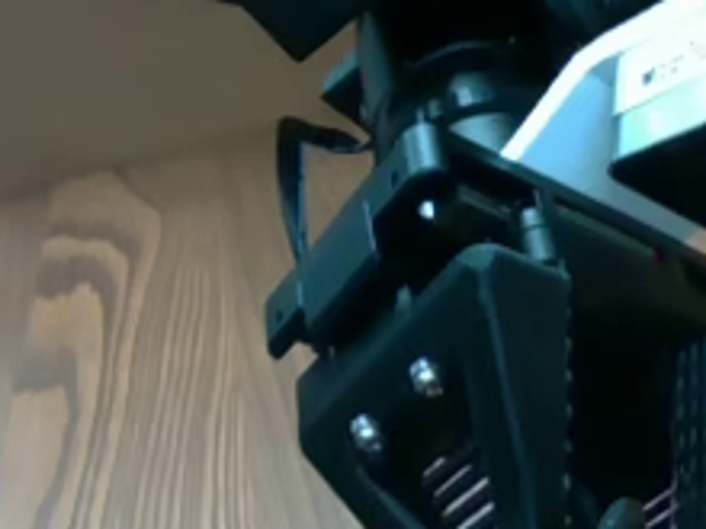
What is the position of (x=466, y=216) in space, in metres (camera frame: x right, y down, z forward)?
(0.023, -0.009, 0.203)

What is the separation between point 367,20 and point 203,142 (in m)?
0.73

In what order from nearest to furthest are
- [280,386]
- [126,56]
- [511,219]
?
[511,219] < [280,386] < [126,56]

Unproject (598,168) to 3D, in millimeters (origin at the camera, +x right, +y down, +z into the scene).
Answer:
(51, -20, 212)

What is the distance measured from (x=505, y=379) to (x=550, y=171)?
0.06 m

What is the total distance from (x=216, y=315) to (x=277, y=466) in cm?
17.9

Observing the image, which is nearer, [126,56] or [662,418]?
[662,418]

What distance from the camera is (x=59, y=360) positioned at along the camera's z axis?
754 mm

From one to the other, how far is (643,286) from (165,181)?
2.599 ft

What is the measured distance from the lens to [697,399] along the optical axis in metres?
0.21

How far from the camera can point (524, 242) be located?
202 millimetres

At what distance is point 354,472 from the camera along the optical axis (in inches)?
8.14

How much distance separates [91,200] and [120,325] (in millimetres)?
227

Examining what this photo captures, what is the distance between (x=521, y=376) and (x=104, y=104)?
2.791 ft

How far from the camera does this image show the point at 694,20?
17.9 centimetres

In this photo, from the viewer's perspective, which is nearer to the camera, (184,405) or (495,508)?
(495,508)

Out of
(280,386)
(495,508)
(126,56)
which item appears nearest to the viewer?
(495,508)

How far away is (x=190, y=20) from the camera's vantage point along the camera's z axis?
0.96 m

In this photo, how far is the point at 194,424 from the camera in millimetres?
652

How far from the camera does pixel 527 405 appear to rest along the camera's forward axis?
179 millimetres

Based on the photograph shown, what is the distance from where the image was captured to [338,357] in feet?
0.71

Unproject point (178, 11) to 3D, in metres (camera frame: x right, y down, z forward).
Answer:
(-0.142, -0.213, 0.956)

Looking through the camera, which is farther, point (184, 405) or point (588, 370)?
point (184, 405)
